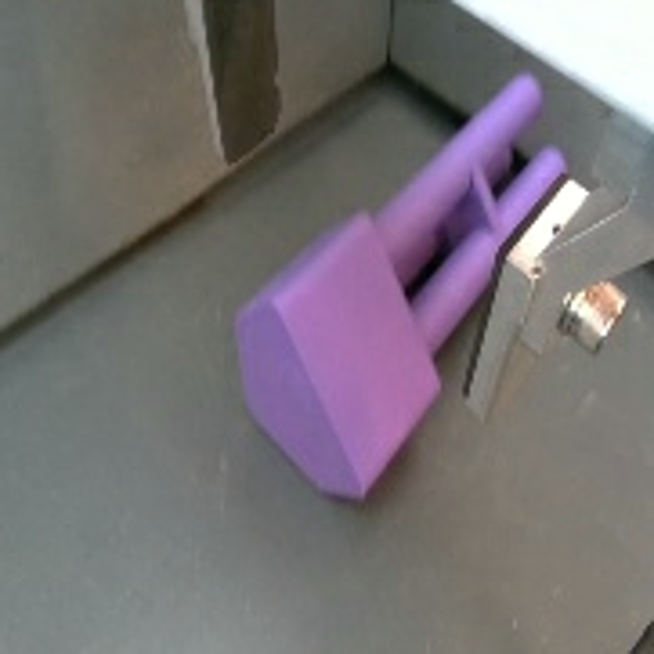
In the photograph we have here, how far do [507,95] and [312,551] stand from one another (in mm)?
156

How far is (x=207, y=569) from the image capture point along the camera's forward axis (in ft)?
0.576

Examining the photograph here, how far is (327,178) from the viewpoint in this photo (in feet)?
0.884

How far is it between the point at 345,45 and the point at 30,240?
0.539 feet

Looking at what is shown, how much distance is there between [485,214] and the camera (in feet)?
0.699

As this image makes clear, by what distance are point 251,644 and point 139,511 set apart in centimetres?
5.1

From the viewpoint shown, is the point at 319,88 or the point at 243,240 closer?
the point at 243,240

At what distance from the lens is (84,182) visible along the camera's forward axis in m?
0.228

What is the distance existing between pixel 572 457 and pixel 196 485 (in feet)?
0.427

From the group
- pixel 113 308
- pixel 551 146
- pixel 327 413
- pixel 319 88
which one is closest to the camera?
pixel 327 413

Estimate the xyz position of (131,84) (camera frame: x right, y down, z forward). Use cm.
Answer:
(-8.1, -7.6, 23.6)

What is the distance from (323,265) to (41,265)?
0.124 meters

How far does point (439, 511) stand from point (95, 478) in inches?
4.59

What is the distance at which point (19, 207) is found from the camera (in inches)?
8.51

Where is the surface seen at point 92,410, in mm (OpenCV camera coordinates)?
(-86, 23, 205)

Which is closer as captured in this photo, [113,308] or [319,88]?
[113,308]

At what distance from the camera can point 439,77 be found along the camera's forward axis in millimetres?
288

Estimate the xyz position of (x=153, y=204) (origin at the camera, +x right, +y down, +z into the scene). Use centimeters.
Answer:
(-7.4, -3.9, 24.2)

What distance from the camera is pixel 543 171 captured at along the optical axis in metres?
0.236

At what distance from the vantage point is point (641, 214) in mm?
92

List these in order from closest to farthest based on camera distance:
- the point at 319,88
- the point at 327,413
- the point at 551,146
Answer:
1. the point at 327,413
2. the point at 551,146
3. the point at 319,88

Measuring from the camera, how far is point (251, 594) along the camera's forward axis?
172mm

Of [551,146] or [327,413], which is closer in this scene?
[327,413]
